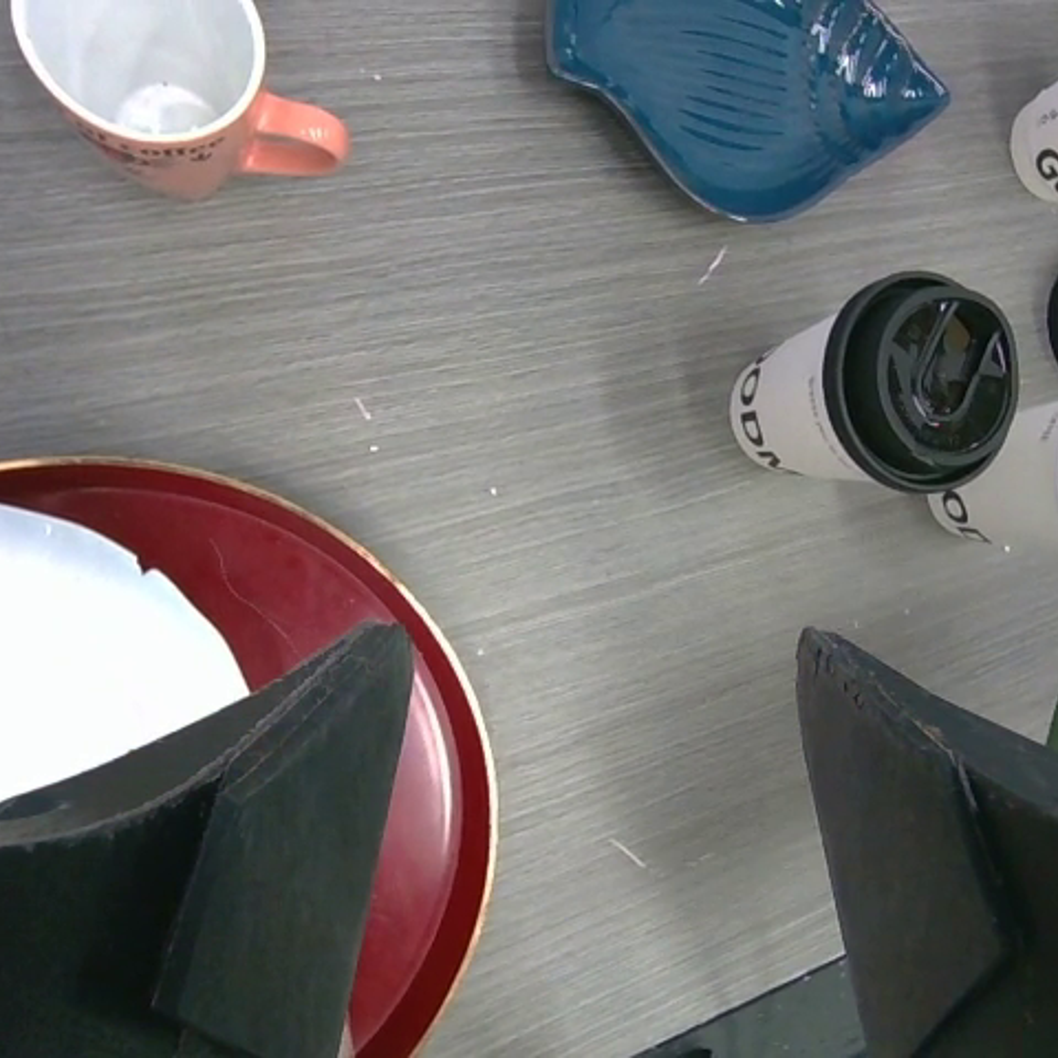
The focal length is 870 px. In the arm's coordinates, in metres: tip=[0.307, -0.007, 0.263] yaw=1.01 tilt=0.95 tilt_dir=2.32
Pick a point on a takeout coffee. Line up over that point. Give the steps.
Takeout coffee: at (893, 395)
Spot straight below the gripper: (414, 587)
Gap right in the picture ~ 0.162 m
Gap up in the picture ~ 0.075 m
Picture right, in the arm's axes = (cos(yaw), sin(yaw)) = (cos(1.01), sin(1.01)) = (0.532, 0.847)
Picture up, in the arm's axes = (-sin(yaw), cos(yaw)) = (-0.847, 0.532)
Move = gap right * picture right + gap up * picture up = 0.162 * (0.532, 0.847) + 0.075 * (-0.847, 0.532) = (0.023, 0.177) m
New position = tip + move = (0.307, -0.007) + (0.023, 0.177) = (0.330, 0.170) m
Distance to move = sqrt(0.023**2 + 0.177**2) = 0.178 m
Lined up before the move (within 0.02 m)? 0.178 >= 0.02, so no
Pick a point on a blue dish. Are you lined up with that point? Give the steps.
Blue dish: at (761, 100)
Spot straight below the gripper: (414, 587)
Gap right in the picture ~ 0.166 m
Gap up in the picture ~ 0.241 m
Picture right, in the arm's axes = (cos(yaw), sin(yaw)) = (cos(1.01), sin(1.01)) = (0.532, 0.847)
Picture up, in the arm's axes = (-sin(yaw), cos(yaw)) = (-0.847, 0.532)
Move = gap right * picture right + gap up * picture up = 0.166 * (0.532, 0.847) + 0.241 * (-0.847, 0.532) = (-0.116, 0.269) m
New position = tip + move = (0.307, -0.007) + (-0.116, 0.269) = (0.191, 0.262) m
Distance to move = sqrt((-0.116)**2 + 0.269**2) = 0.293 m
Lined up (within 0.02 m)? 0.293 >= 0.02, so no
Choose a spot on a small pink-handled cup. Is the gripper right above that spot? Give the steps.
Small pink-handled cup: at (155, 78)
Spot straight below the gripper: (414, 587)
Gap right in the picture ~ -0.103 m
Gap up in the picture ~ 0.198 m
Picture right, in the arm's axes = (cos(yaw), sin(yaw)) = (cos(1.01), sin(1.01)) = (0.532, 0.847)
Picture up, in the arm's axes = (-sin(yaw), cos(yaw)) = (-0.847, 0.532)
Move = gap right * picture right + gap up * picture up = -0.103 * (0.532, 0.847) + 0.198 * (-0.847, 0.532) = (-0.223, 0.018) m
New position = tip + move = (0.307, -0.007) + (-0.223, 0.018) = (0.084, 0.011) m
Distance to move = sqrt((-0.223)**2 + 0.018**2) = 0.224 m
Lined up (within 0.02 m)? 0.224 >= 0.02, so no
